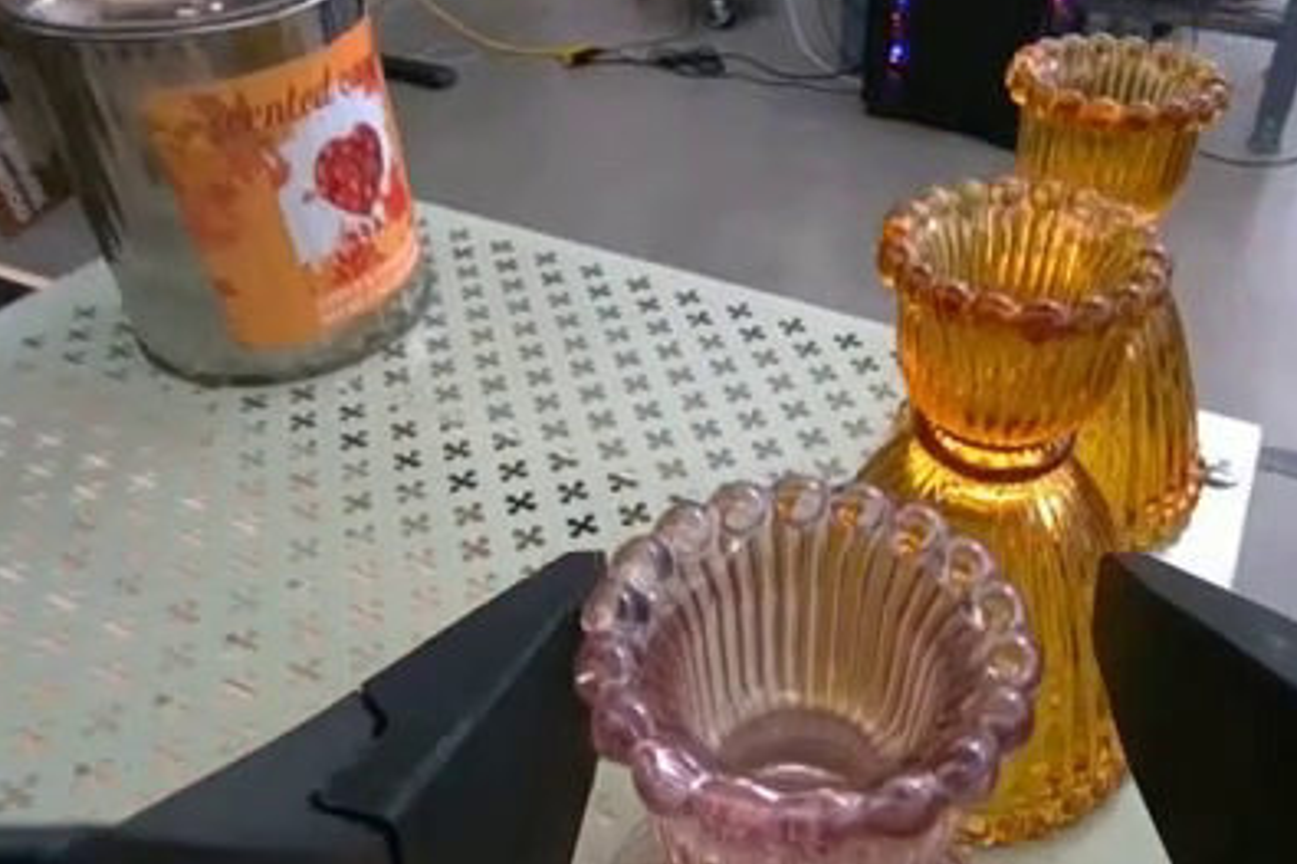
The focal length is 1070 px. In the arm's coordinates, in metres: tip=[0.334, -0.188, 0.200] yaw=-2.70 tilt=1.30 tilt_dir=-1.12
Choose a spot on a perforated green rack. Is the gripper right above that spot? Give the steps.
Perforated green rack: pixel (93, 527)
Going straight down, the gripper lands at: (875, 587)
Error right in the picture ≈ -0.160 m
Error up in the picture ≈ 0.089 m
Picture right, in the arm's axes = (cos(yaw), sin(yaw)) = (cos(-2.70), sin(-2.70)) = (-0.904, -0.427)
Picture up, in the arm's axes = (-sin(yaw), cos(yaw)) = (0.427, -0.904)
Move = error right * picture right + error up * picture up = -0.160 * (-0.904, -0.427) + 0.089 * (0.427, -0.904) = (0.183, -0.012) m
Goal = tip + move = (0.334, -0.188) + (0.183, -0.012) = (0.517, -0.200) m
Distance to move = sqrt(0.183^2 + (-0.012)^2) = 0.183 m
Lined up (within 0.02 m)? 0.183 >= 0.02, so no
